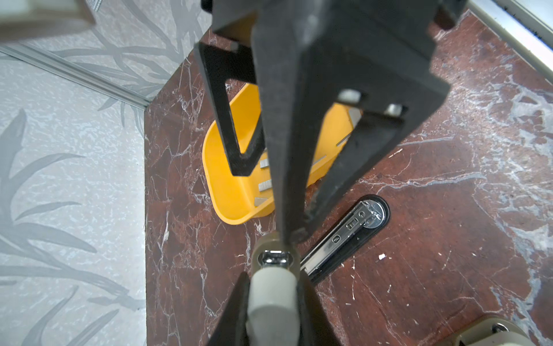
Which is farther from the spot the photo was taken from, the surface at <206, 323> or the surface at <492, 144>? Tell me briefly.
The surface at <206, 323> lies farther out.

dist the surface at <456, 52> to the surface at <206, 323>? In m, please. Tell me briefly.
I get 0.492 metres.

Say the depth of the surface at <364, 260>. In m, please. Tell me briefly.
Depth: 0.217 metres.

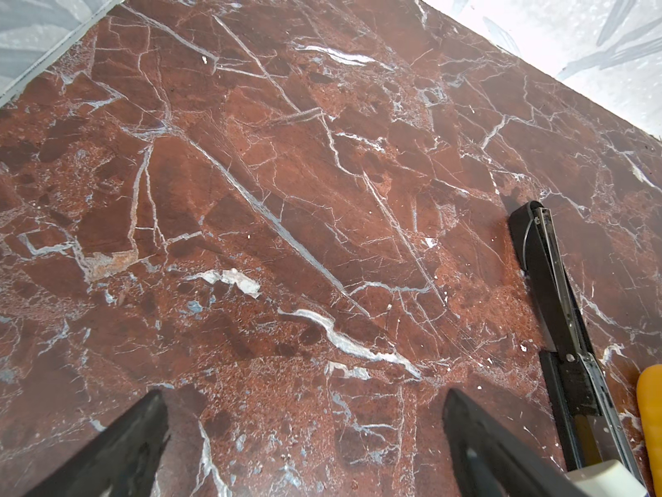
Which is farther from the spot the photo was taken from, the surface at <461, 297> or the surface at <181, 166>? Tell me briefly.
The surface at <461, 297> lies farther out.

dist the surface at <388, 55> to the surface at <128, 282>? In m, please. Tell me briefly.
I get 0.374 metres.

Say the depth of the surface at <403, 160>. In m, please. Tell me briefly.
Depth: 0.309 metres.

